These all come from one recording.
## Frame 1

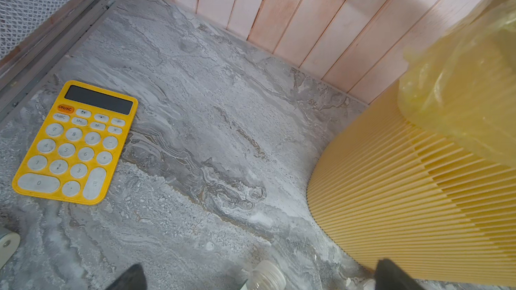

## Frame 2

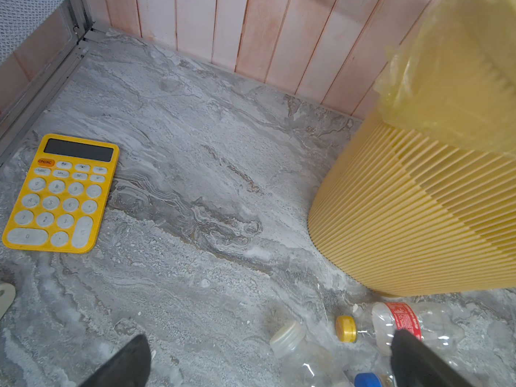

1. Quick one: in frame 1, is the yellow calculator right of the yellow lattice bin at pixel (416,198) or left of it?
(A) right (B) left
B
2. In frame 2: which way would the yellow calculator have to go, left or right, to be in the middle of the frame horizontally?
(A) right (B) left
A
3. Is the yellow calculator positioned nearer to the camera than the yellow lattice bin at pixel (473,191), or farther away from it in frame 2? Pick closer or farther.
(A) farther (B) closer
A
